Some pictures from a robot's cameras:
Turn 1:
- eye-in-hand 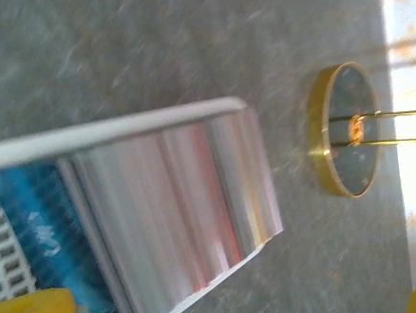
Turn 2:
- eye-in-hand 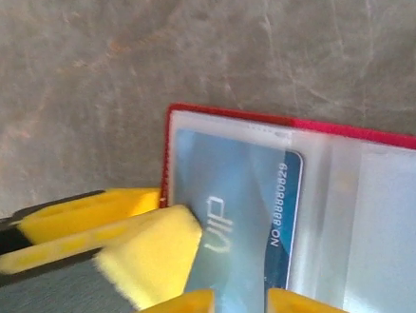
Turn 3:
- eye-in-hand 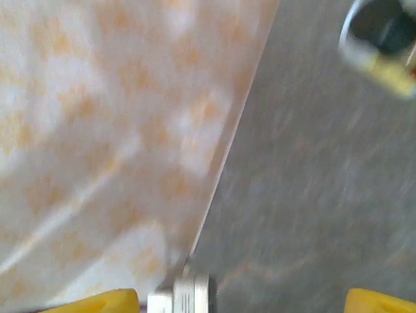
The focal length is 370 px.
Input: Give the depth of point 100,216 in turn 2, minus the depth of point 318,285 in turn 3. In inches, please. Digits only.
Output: -6.6
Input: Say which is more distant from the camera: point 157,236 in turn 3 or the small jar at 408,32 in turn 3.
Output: point 157,236 in turn 3
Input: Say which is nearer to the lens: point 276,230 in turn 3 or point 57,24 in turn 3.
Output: point 276,230 in turn 3
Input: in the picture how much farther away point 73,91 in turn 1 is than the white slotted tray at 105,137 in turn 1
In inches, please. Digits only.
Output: 1.3
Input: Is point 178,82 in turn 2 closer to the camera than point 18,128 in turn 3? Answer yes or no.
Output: Yes.
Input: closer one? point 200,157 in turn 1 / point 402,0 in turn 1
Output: point 200,157 in turn 1
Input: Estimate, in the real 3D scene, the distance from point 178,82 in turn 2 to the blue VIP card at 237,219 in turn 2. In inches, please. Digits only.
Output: 2.6
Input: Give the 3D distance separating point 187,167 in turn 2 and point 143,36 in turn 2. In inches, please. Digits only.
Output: 2.8
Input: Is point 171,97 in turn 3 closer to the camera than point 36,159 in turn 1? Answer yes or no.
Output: No.
